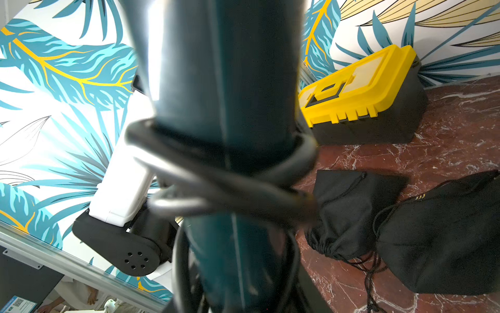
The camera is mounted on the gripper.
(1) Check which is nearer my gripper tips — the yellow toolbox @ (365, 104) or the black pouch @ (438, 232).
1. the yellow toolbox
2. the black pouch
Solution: 2.
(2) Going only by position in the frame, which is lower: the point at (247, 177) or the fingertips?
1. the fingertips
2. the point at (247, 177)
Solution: 1.
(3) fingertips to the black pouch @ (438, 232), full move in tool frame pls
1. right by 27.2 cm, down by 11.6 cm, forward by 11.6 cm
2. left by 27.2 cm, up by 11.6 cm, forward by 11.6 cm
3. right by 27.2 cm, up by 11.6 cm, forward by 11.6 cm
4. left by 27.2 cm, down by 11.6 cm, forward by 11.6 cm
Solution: 1.
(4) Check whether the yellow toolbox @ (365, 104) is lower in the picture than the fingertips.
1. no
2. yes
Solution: 1.
